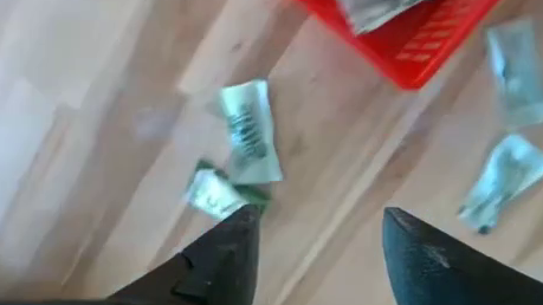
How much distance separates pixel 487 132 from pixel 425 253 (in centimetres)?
17.8

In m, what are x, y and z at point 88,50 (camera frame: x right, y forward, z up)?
(-0.111, 0.240, 0.062)

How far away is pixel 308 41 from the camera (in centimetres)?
22.5

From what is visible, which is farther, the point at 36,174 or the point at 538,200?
the point at 36,174

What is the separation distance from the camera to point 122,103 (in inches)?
9.57

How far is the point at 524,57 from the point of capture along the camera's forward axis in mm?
210

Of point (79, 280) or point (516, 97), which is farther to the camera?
point (79, 280)

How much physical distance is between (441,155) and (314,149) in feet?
0.26

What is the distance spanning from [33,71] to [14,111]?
0.096ft

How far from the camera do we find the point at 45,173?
10.07 inches

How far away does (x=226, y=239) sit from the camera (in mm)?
83

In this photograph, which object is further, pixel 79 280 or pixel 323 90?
pixel 79 280

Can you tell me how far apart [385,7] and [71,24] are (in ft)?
0.61

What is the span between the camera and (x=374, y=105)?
0.23 m

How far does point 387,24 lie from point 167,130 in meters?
0.15

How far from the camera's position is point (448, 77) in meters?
0.22

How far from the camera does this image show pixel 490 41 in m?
0.21

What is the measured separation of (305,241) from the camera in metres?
0.24

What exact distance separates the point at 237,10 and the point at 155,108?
0.254ft

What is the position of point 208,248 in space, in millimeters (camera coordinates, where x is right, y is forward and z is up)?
(-13, 78, -20)

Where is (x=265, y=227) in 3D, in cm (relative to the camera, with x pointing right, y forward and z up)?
(-0.3, 24.6, -4.8)
